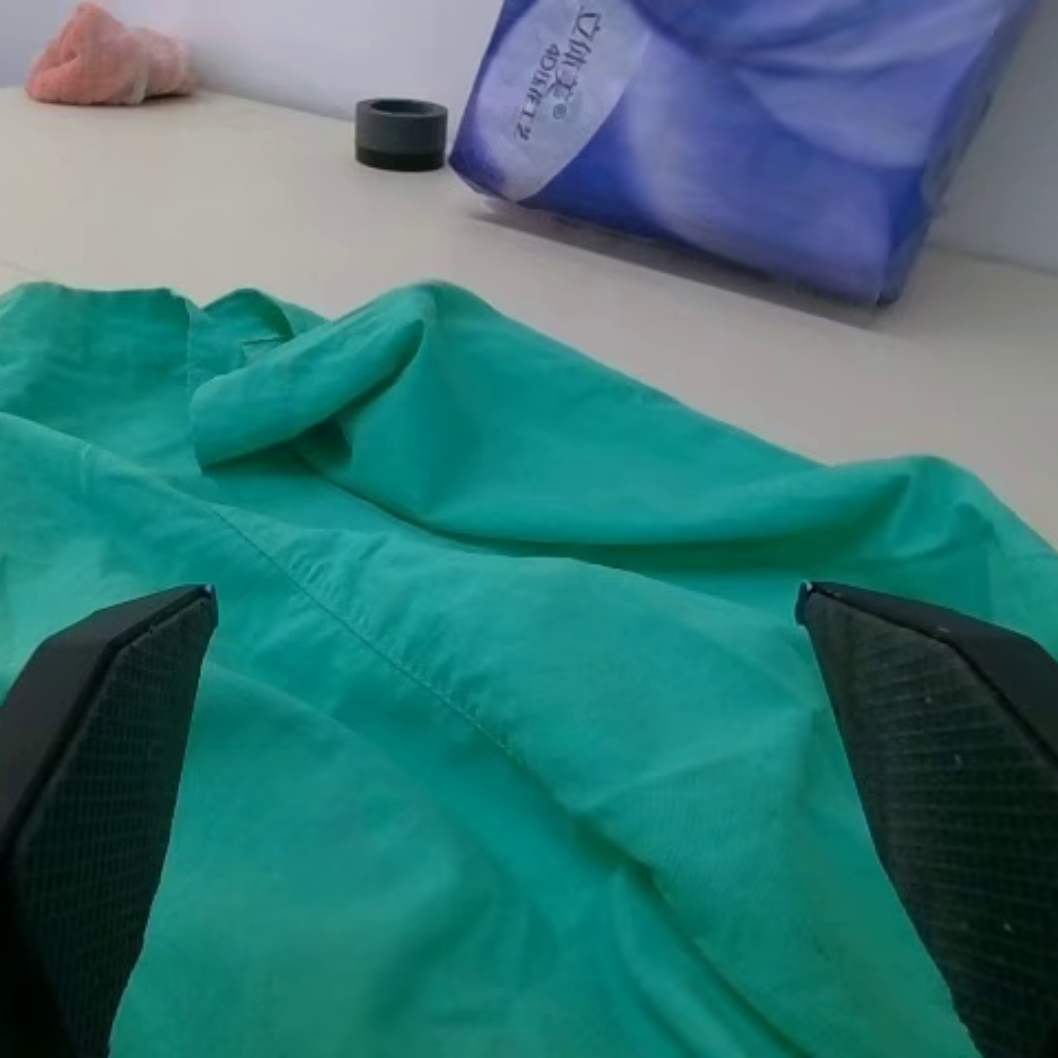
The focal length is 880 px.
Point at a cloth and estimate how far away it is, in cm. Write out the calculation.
Position in the image: (100, 60)
Edge pixels: (43, 52), (189, 56)
Apparent size = sqrt((189 - 43)**2 + (56 - 52)**2) = 146 px
True size ~ 11.5 cm
Distance from the camera = focal length * true size / apparent size = 880 * 11.5 / 146 = 69.3 cm
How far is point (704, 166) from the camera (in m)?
0.422
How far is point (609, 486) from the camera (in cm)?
27.2
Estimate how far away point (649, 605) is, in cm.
19.4
